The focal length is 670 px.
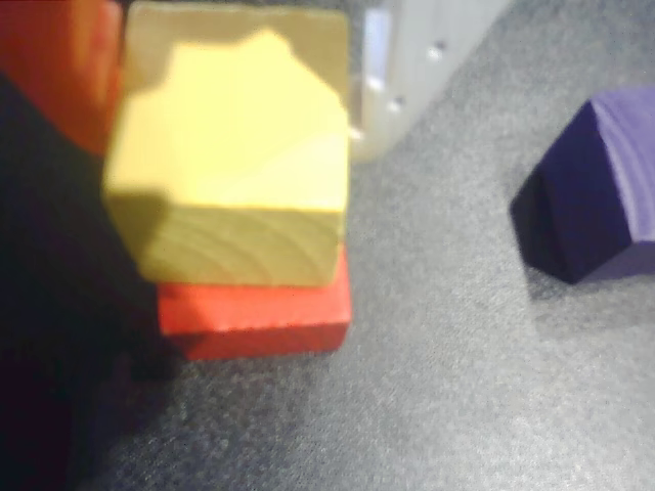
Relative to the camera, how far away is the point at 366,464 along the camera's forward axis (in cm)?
4.2

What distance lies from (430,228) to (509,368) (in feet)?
0.036

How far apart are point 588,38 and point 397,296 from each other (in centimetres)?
2.7

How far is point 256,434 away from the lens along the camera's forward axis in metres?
0.042

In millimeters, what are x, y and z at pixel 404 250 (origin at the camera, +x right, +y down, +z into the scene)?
(4, 1, 47)

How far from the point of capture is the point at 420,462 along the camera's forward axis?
0.139 ft

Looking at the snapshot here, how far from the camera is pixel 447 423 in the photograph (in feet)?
0.142

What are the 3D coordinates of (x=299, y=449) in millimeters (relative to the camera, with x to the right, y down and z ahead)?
(-3, 13, 42)

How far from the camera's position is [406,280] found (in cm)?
4.6

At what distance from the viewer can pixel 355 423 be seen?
0.141ft

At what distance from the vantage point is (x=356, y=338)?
45 mm

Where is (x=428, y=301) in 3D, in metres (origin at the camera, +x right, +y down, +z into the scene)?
(0.005, 0.004, 0.046)

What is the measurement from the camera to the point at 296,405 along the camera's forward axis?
4.3cm

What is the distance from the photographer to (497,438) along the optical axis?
4.3 centimetres
